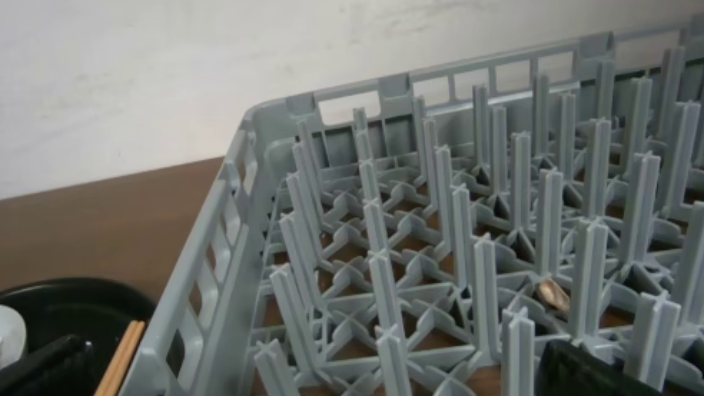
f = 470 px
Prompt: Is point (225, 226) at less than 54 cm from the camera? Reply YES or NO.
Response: YES

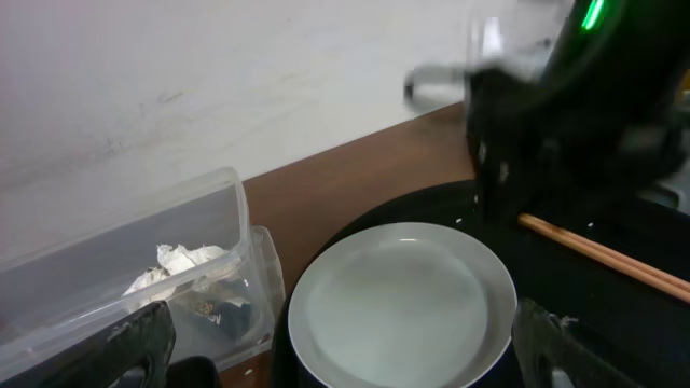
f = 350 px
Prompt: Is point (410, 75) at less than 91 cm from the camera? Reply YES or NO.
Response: YES

